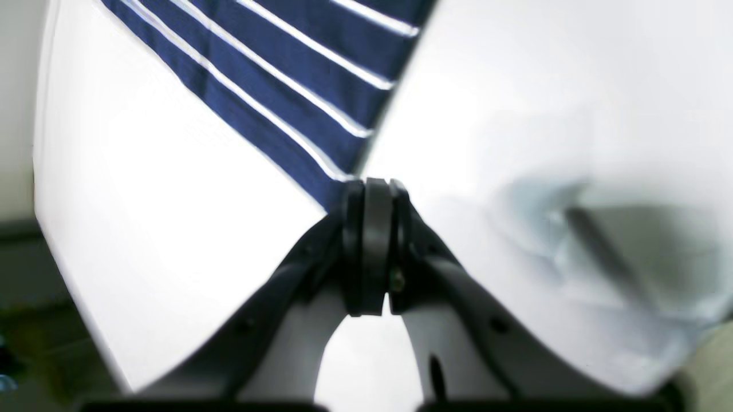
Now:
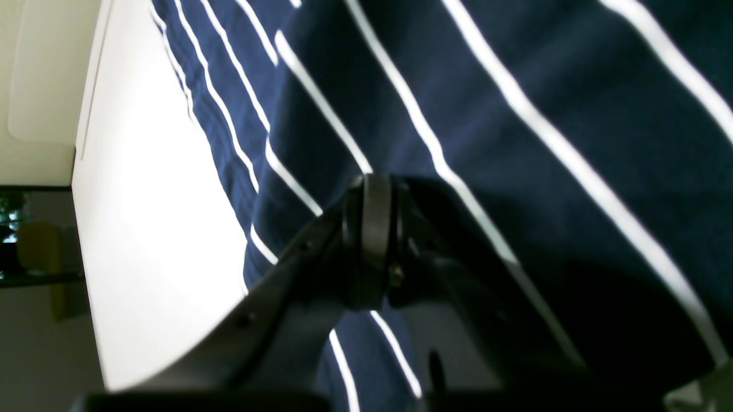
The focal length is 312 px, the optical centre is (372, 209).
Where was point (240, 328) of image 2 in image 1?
on the gripper
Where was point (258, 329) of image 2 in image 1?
on the gripper
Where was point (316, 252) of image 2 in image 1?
on the gripper
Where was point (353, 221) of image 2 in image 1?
on the gripper
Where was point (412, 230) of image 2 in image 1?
on the gripper
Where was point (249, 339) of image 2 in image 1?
on the gripper
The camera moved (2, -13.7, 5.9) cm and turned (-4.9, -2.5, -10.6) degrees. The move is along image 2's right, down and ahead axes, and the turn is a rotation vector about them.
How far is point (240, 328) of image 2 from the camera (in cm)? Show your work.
In image 1: it moves with the camera, so can't triangulate
Estimated depth ≈ 6.0 cm
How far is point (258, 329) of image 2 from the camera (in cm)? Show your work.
In image 1: it moves with the camera, so can't triangulate
Estimated depth ≈ 6.0 cm
